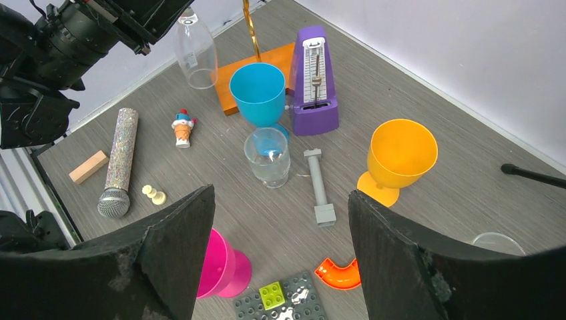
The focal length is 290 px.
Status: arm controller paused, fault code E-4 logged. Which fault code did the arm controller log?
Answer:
The arm controller logged fault code E-4.
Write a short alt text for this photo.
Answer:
A robot gripper hovers over a grey table scattered with colourful cups, a metronome, a microphone and toy pieces.
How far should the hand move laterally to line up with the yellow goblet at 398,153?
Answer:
Right by 17.5cm.
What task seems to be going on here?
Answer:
Robot grippers seem to be getting ready to pick up or sort objects on a table.
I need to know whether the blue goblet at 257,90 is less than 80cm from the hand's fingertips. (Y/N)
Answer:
Y.
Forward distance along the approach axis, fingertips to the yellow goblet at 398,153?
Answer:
Approximately 20.6cm.
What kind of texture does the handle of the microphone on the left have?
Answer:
Speckled and glittery
